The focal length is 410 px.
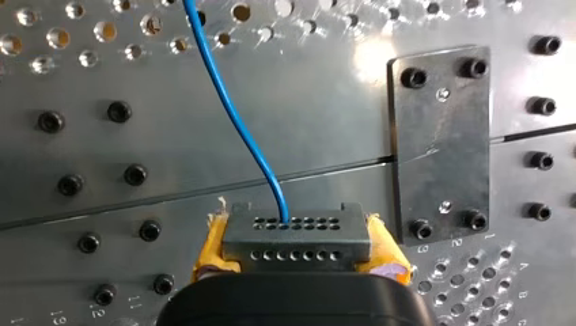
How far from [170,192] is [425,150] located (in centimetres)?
13.2

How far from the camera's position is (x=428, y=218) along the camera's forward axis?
0.732 feet

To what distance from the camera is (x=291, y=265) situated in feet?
0.36

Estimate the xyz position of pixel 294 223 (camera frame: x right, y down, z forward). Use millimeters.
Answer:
(1, 14, 117)

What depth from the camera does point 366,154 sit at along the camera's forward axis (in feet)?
0.70

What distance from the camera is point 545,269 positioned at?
0.814 ft

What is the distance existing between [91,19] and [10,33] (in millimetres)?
35

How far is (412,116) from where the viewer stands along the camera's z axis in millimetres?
206

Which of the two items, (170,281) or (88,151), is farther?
(170,281)

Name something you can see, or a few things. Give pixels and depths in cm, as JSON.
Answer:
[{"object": "black bolted plate", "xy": [438, 146], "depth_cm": 21.2}]

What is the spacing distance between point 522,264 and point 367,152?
0.399 feet

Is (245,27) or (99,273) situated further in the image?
(99,273)

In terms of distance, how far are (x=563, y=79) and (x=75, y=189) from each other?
9.94 inches

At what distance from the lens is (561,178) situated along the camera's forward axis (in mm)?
232

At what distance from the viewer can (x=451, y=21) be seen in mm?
199

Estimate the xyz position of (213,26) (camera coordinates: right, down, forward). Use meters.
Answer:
(-0.034, -0.067, 0.185)

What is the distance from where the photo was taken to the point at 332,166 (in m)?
0.21
